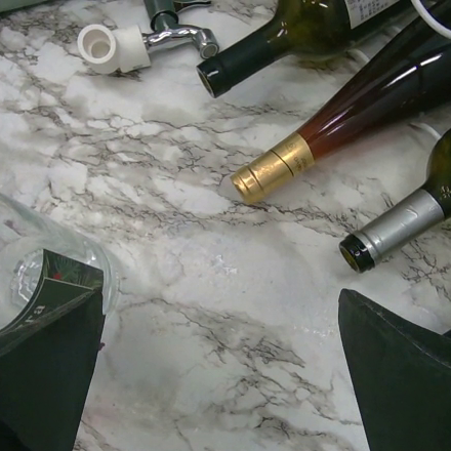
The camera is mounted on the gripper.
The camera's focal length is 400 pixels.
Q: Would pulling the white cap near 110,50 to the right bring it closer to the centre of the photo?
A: yes
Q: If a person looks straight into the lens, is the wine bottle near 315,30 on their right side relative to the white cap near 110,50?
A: no
